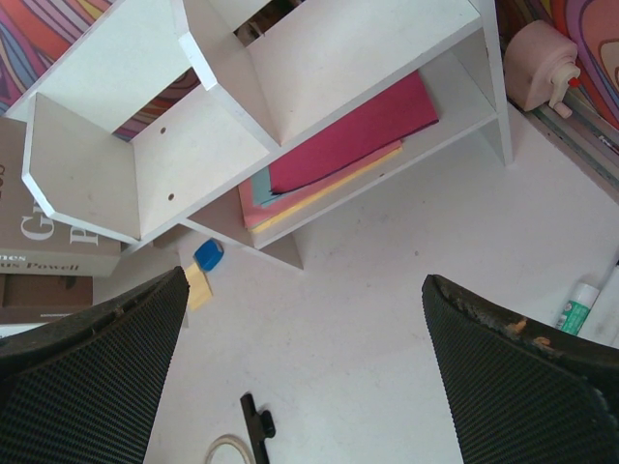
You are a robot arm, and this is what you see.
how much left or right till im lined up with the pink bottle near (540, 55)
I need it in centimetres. right by 26.1 cm
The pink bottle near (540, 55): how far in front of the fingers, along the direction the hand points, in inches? 13.9 in
